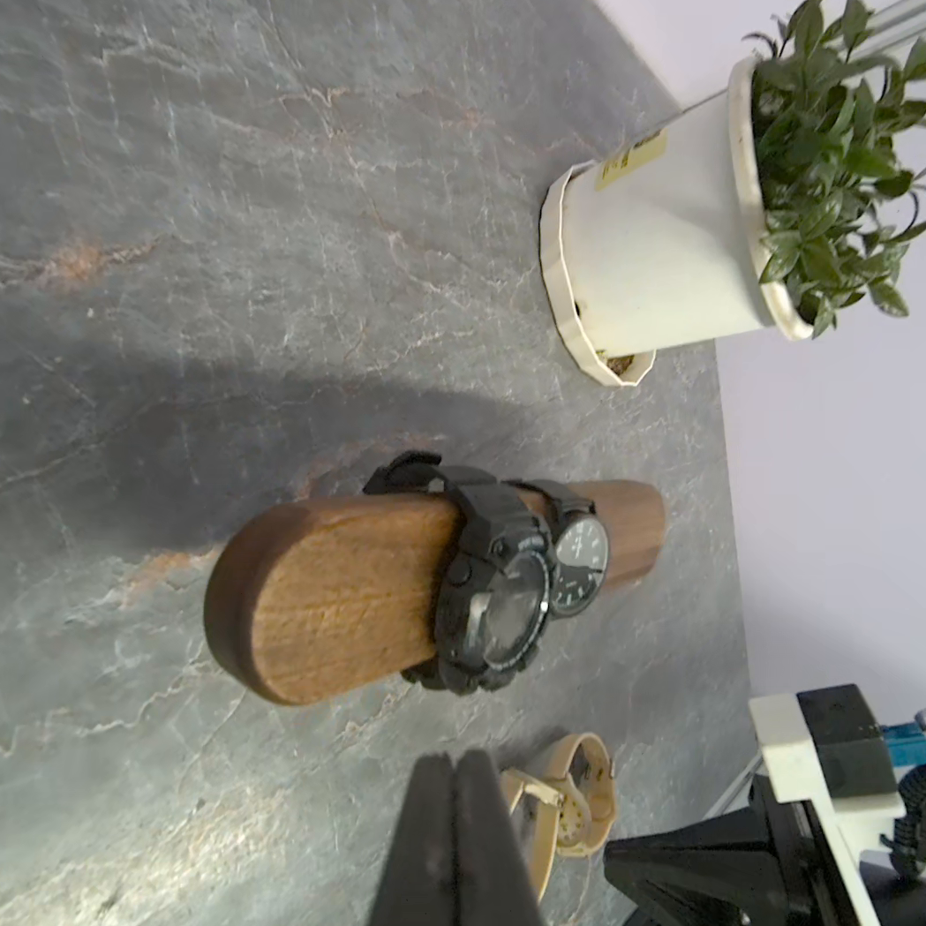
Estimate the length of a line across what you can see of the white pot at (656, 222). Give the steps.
Actual span ~ 13.9 cm
Opposite edges: (542, 254), (763, 206)
Apparent span = sqrt((763 - 542)**2 + (254 - 206)**2) = 226 px
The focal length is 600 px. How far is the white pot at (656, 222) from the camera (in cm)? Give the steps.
Distance = focal length * actual span / apparent span = 600 * 13.9 / 226 = 36.9 cm
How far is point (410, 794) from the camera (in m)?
0.084
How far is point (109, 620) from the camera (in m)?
0.194
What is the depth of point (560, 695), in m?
0.384
